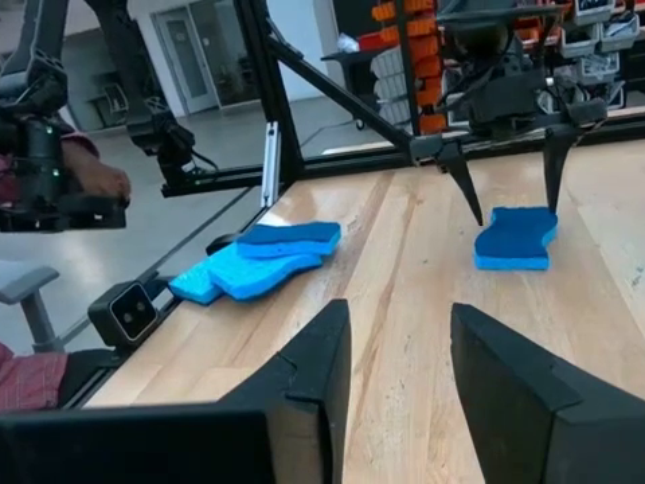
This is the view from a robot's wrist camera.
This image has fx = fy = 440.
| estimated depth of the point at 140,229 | 328 cm |
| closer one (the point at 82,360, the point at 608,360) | the point at 608,360 |
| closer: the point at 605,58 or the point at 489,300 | the point at 489,300 |
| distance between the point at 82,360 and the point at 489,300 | 68 cm |
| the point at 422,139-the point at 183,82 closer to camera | the point at 422,139 |
